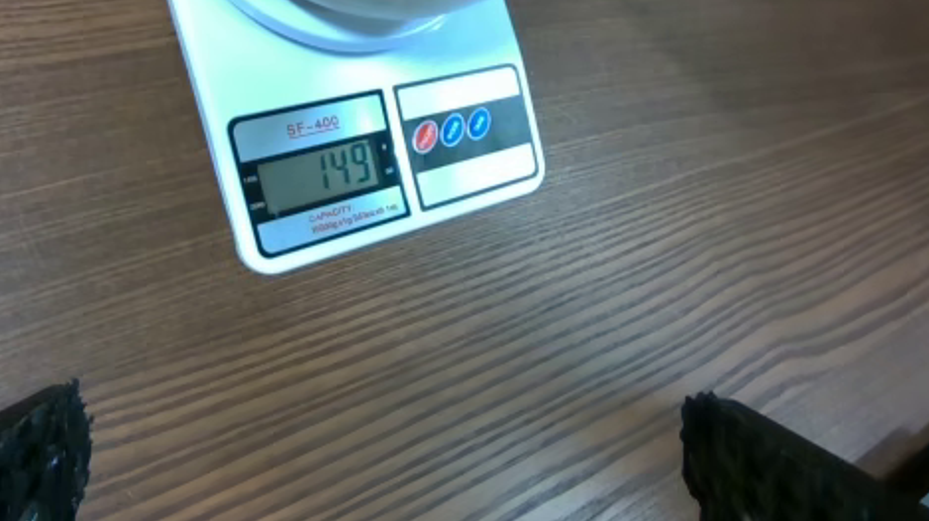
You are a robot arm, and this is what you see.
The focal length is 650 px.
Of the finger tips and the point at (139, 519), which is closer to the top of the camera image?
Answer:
the finger tips
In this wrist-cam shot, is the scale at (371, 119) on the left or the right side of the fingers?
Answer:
left
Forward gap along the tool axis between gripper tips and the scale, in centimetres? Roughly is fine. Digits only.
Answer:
19
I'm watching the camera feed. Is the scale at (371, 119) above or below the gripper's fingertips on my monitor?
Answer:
above
